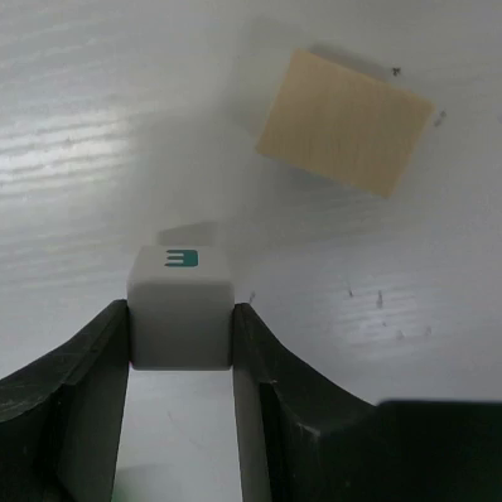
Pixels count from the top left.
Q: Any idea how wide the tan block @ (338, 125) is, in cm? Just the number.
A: 2.9
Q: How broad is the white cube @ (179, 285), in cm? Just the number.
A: 2.8
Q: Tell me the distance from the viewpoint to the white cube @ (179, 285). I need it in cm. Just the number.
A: 13.5
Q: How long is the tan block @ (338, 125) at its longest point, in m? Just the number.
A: 0.043
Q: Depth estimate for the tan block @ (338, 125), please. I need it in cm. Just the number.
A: 13.9
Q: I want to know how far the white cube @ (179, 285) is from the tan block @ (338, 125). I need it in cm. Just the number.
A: 6.3
